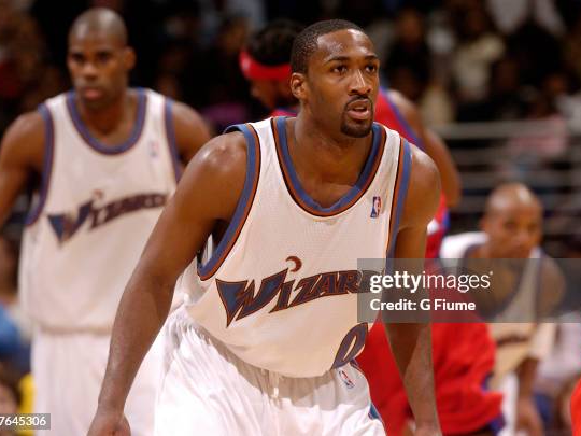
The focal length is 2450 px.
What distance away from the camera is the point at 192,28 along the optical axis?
22.0m

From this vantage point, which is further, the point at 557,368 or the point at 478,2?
the point at 478,2

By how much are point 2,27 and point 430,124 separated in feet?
12.9

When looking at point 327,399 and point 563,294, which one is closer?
point 327,399

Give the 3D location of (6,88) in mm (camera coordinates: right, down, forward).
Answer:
(-2424, -1104, 20976)

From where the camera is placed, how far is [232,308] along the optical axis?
24.8ft

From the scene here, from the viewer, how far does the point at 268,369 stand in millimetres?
7715

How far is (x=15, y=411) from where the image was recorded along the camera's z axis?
40.2 feet

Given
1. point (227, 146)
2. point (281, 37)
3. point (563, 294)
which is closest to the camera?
point (227, 146)

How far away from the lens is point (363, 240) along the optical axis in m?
7.57

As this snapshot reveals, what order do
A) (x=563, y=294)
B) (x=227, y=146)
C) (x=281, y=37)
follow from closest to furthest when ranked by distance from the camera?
(x=227, y=146) < (x=281, y=37) < (x=563, y=294)

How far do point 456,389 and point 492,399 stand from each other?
0.22 metres

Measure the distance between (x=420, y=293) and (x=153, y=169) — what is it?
339 centimetres

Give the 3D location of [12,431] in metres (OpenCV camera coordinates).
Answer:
(-1.32, 1.01, 11.61)

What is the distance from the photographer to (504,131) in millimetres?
20010

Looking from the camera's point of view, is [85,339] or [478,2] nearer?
[85,339]

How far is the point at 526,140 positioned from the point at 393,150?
40.7 feet

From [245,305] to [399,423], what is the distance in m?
4.62

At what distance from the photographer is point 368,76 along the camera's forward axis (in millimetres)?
7234

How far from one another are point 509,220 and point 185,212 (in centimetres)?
614

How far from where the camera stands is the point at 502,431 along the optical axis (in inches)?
499

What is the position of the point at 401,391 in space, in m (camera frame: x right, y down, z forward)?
(0.54, 0.84, 11.93)

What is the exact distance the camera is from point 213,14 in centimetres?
2263
